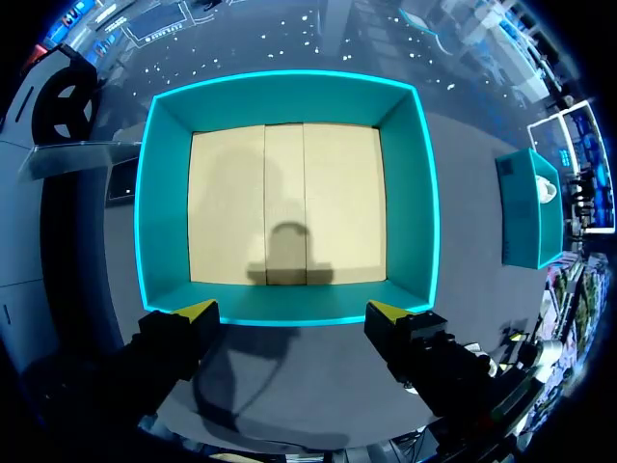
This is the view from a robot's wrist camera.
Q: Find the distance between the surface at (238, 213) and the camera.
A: 32.9 cm
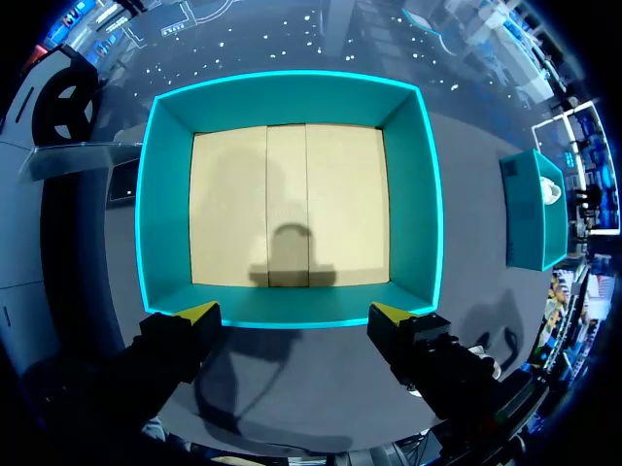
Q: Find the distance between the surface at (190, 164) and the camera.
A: 32.1 cm
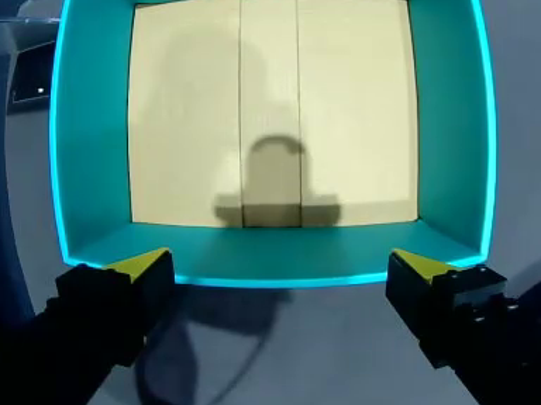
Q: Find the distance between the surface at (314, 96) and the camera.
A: 31.4 cm
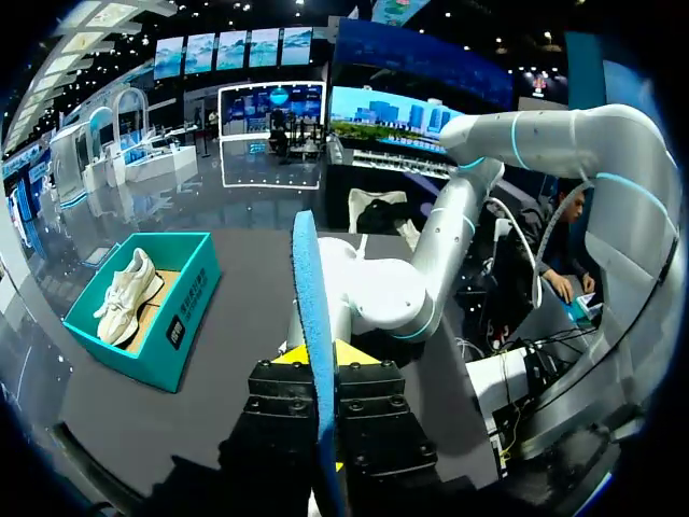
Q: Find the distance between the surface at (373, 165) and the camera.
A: 211.8 cm
